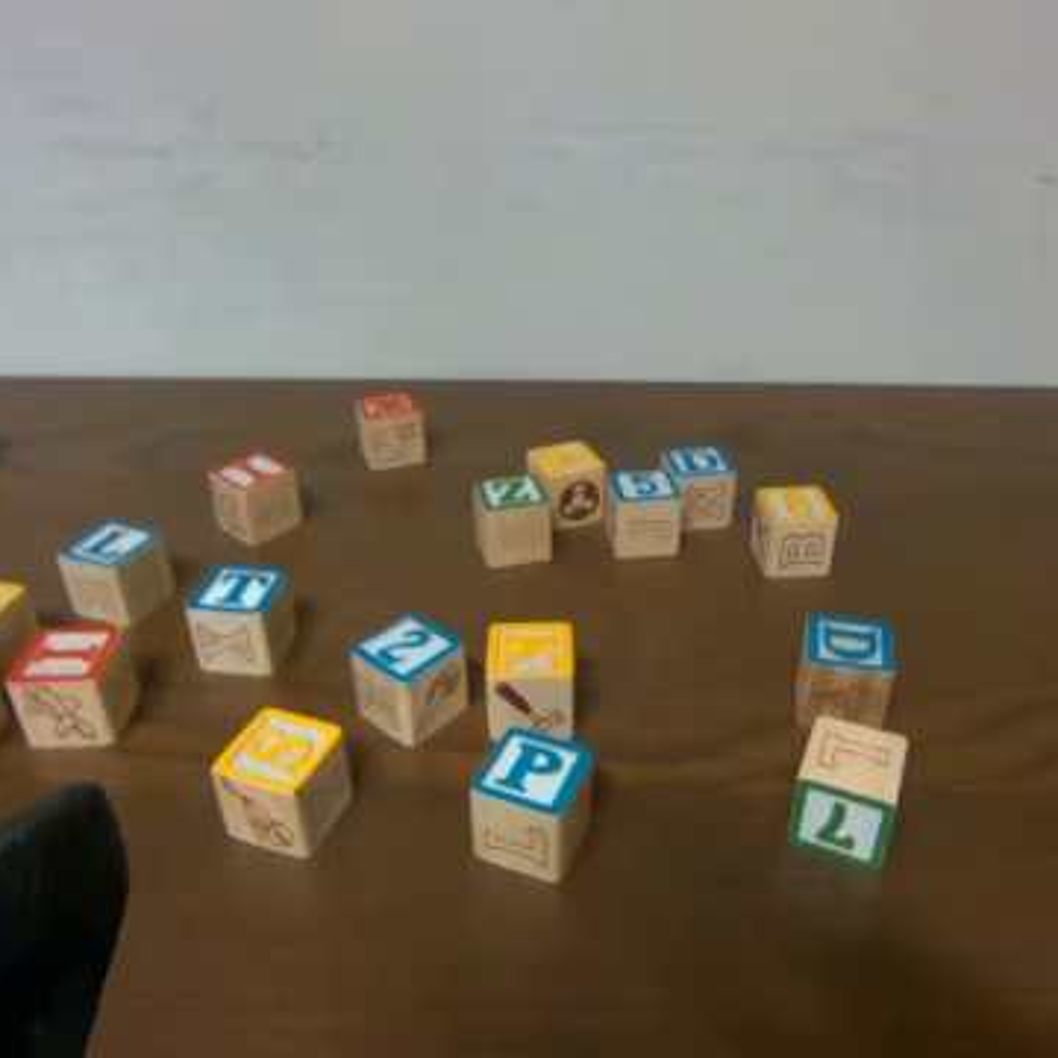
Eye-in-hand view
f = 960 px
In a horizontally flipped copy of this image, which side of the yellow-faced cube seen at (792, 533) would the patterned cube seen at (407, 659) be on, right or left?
right
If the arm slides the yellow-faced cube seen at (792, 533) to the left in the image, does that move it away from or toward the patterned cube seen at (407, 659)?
toward
